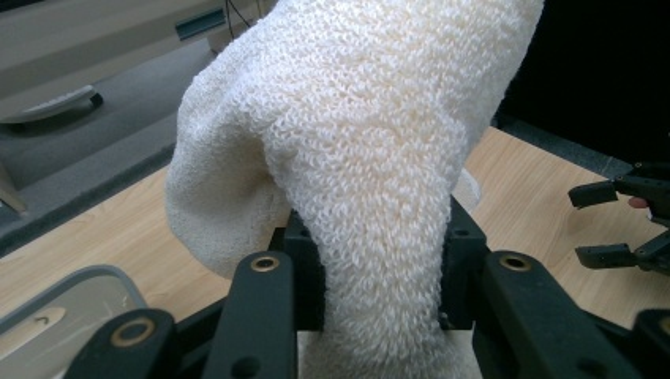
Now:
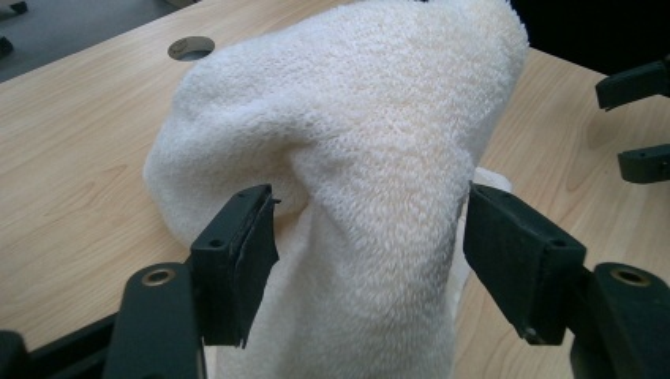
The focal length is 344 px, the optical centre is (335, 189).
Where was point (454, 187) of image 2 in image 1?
moved
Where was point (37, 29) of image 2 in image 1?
[121, 84]
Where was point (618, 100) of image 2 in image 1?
[585, 203]
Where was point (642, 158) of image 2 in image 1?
[588, 253]
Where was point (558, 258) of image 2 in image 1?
on the gripper
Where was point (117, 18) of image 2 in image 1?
[185, 73]
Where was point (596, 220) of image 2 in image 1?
[566, 290]
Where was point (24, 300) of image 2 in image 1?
hidden
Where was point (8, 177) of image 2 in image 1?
[172, 244]
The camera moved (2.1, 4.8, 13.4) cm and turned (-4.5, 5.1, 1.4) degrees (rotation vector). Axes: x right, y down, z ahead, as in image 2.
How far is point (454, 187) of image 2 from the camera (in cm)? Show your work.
Match in image 1: it moved, so can't triangulate
Depth ~ 8.5 cm
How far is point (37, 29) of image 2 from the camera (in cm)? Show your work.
Match in image 1: (121, 84)
Lens distortion: small
Corrected for the turn = (121, 84) rotated by (4.5, -5.1, -1.4) degrees = (66, 52)
Disparity in x = 66 - 37 = 29 px
Pixels from centre = 66 - 335 = -269 px
Depth = (focal length * move right - pixels from centre * move ahead) / disparity = (344 * 2.1 - (-269) * 13.4) / 29 = (722.4 - (-3604.6)) / 29 = 4327 / 29 = 149.2 cm
